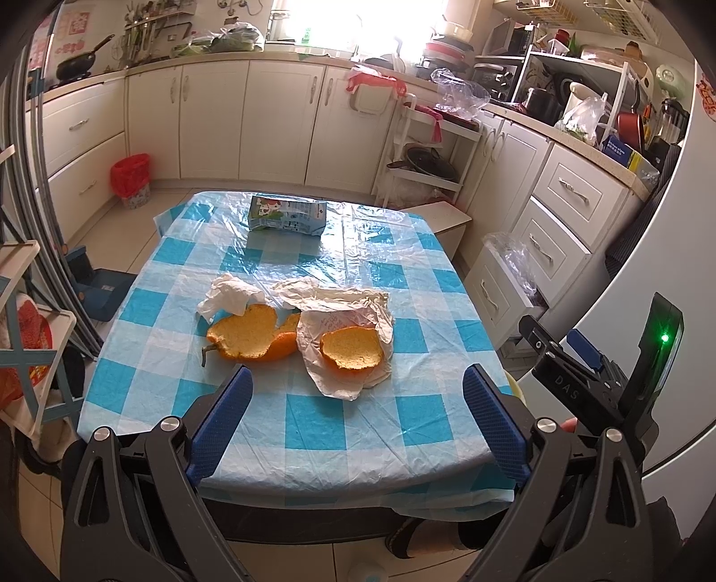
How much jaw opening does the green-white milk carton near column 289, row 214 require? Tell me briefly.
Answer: 2.1 inches wide.
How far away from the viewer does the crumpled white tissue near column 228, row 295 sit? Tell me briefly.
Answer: Its depth is about 10.4 inches.
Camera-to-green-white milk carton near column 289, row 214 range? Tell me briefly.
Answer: Looks like 15.9 inches.
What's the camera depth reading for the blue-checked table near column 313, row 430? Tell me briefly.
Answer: 8.9 inches from the camera.
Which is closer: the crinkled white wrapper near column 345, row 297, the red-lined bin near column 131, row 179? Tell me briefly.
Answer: I'd say the crinkled white wrapper.
